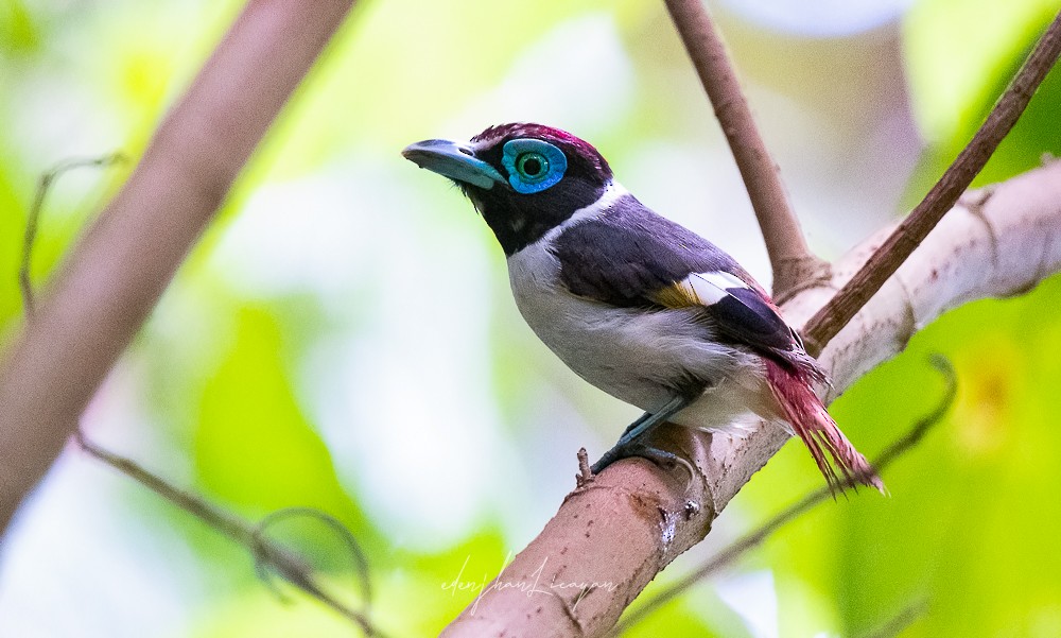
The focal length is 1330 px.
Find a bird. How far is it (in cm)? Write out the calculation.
Position in the image: (640, 297)
Endpoints: (428, 140), (882, 488)
Size in pixels = √((882 - 428)² + (488 - 140)²) = 572 px
Actual size ≈ 13.2 cm
Depth = focal length · actual size / size in pixels = 1330 · 13.2 / 572 = 30.7 cm
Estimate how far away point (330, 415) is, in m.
0.416
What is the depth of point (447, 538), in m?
0.396
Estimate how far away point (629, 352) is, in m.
0.303
